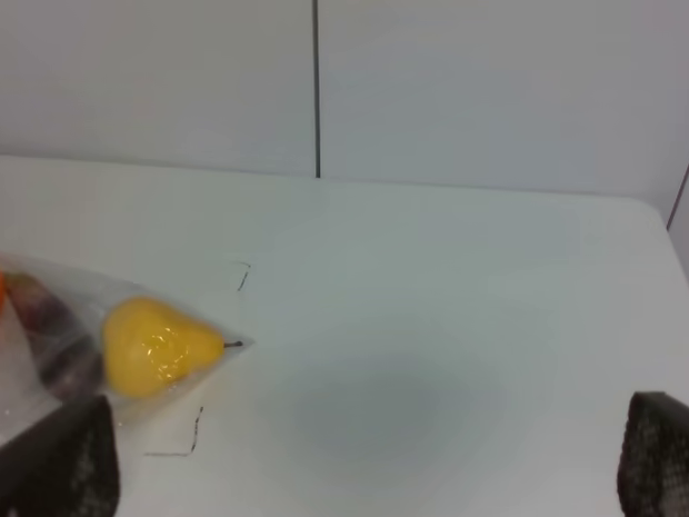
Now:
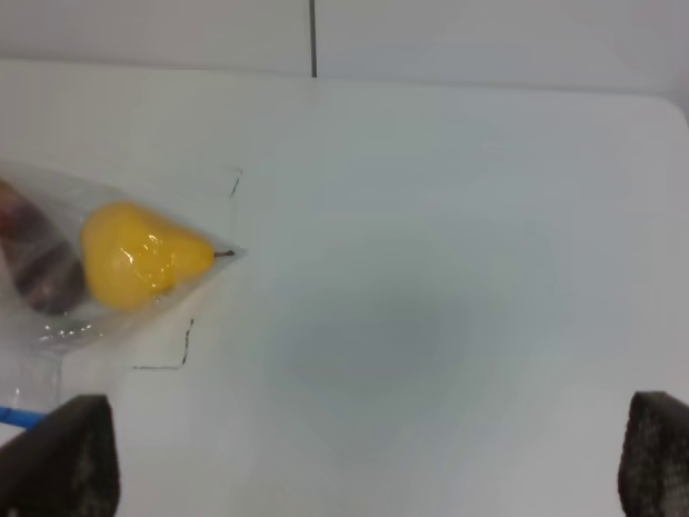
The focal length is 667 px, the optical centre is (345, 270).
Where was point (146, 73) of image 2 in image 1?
[165, 176]
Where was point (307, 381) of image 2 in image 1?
[309, 467]
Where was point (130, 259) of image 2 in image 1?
[148, 351]
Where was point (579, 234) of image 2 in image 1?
[564, 325]
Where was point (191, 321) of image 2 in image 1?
[201, 409]
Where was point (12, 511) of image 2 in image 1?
on the gripper
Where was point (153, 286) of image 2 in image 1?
[168, 376]
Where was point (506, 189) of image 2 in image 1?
[495, 283]
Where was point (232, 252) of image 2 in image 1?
[241, 343]
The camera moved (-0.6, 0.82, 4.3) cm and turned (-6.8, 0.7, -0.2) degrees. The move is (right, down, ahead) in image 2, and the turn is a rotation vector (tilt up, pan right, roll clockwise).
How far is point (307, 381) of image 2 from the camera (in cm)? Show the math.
In image 1: (309, 467)
Lens distortion: small
Corrected for the turn = (309, 467) rotated by (6.8, -0.7, 0.2) degrees = (301, 383)
Disparity in x = 301 - 307 = -6 px, too small to triangulate
Estimated depth ~ 45.3 cm
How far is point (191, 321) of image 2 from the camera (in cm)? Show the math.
In image 1: (201, 409)
Lens distortion: small
Corrected for the turn = (201, 409) rotated by (6.8, -0.7, 0.2) degrees = (195, 328)
Disparity in y = 328 - 321 = 7 px, too small to triangulate
Estimated depth ~ 49.2 cm
